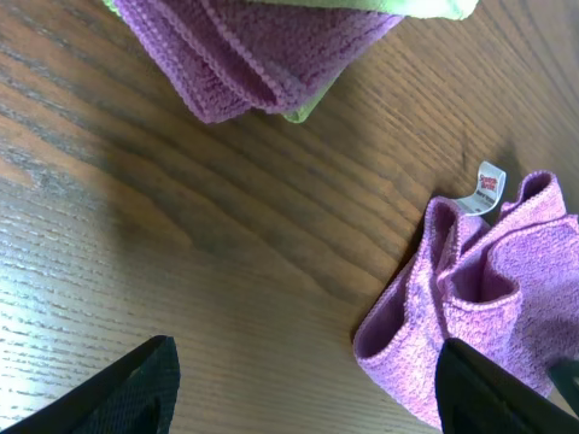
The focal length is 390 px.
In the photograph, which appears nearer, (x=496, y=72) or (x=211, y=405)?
(x=211, y=405)

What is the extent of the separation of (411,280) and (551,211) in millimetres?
94

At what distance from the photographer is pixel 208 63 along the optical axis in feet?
0.412

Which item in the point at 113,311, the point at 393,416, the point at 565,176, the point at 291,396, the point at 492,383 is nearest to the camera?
the point at 492,383

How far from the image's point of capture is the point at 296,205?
19.1 centimetres

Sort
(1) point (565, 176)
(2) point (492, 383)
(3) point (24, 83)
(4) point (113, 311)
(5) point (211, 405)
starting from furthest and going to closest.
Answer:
(1) point (565, 176)
(5) point (211, 405)
(4) point (113, 311)
(3) point (24, 83)
(2) point (492, 383)

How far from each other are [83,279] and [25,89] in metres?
0.071

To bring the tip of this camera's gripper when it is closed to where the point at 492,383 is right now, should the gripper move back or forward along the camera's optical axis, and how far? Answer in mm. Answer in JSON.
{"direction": "back", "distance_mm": 27}

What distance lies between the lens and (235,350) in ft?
0.611

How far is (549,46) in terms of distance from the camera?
0.881 feet

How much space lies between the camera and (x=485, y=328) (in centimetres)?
19.7

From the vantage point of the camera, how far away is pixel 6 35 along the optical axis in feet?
0.439

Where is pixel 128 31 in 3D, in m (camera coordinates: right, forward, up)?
(-0.061, 0.149, 0.070)

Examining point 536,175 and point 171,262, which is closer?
point 171,262

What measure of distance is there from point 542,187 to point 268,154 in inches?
6.45

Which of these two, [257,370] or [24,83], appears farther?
[257,370]

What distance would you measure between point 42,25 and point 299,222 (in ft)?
0.416

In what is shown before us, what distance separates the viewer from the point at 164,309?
16.9cm

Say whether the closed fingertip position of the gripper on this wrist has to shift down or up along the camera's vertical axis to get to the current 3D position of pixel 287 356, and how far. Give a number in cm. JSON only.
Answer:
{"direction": "down", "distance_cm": 3.7}

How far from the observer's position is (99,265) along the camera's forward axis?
15.5cm

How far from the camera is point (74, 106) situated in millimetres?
145

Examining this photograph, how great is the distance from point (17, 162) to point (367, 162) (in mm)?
153

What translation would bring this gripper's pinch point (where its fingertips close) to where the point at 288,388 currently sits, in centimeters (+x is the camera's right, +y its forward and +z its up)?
(-0.3, 10.8, -5.5)

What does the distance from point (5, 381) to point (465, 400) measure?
0.515ft

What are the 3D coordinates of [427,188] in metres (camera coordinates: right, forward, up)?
(0.082, 0.230, 0.017)

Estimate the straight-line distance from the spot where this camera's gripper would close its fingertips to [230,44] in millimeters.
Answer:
95

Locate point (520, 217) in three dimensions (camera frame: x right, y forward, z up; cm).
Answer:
(13.2, 21.8, 0.0)
